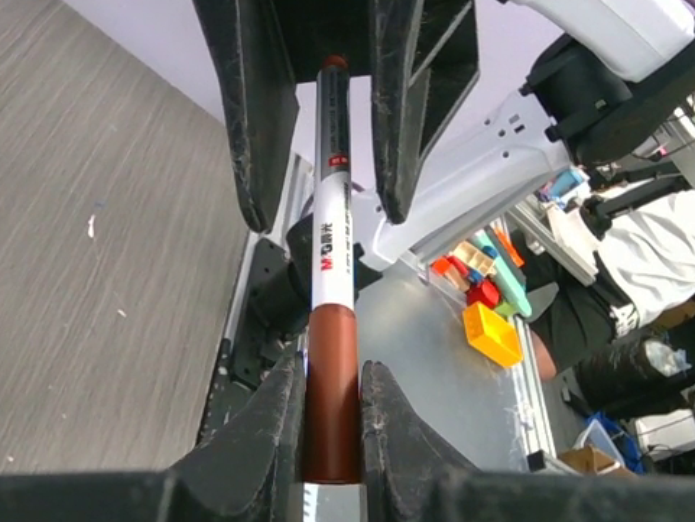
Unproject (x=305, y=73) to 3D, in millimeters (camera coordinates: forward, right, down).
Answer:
(222, -15, -65)

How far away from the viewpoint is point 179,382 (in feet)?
1.758

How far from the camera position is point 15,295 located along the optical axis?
47.0cm

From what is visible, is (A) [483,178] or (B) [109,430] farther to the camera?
(A) [483,178]

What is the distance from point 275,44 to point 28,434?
0.349 metres

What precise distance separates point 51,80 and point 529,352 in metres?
0.826

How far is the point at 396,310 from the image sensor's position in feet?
2.798

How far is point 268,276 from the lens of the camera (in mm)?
683

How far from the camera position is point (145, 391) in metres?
0.506

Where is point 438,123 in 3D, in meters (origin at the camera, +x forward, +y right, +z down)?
(0.202, 0.029, -0.044)

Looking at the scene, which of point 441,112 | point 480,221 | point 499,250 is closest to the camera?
point 441,112

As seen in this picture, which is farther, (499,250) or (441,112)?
(499,250)

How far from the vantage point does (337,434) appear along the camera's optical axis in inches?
4.75

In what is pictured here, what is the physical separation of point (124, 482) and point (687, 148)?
3.815 feet

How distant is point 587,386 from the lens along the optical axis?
129.34 inches

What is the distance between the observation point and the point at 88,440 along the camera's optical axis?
0.447 metres

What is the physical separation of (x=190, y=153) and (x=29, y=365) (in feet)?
1.130

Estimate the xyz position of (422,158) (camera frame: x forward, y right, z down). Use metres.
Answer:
(0.189, 0.022, -0.030)

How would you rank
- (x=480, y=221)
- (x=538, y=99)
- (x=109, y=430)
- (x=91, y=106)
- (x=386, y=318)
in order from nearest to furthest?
(x=109, y=430), (x=538, y=99), (x=480, y=221), (x=91, y=106), (x=386, y=318)

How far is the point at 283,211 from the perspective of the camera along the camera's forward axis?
80.1cm

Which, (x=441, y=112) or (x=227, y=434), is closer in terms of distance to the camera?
(x=227, y=434)

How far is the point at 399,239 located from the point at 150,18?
431mm

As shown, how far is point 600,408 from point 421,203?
3.131 m
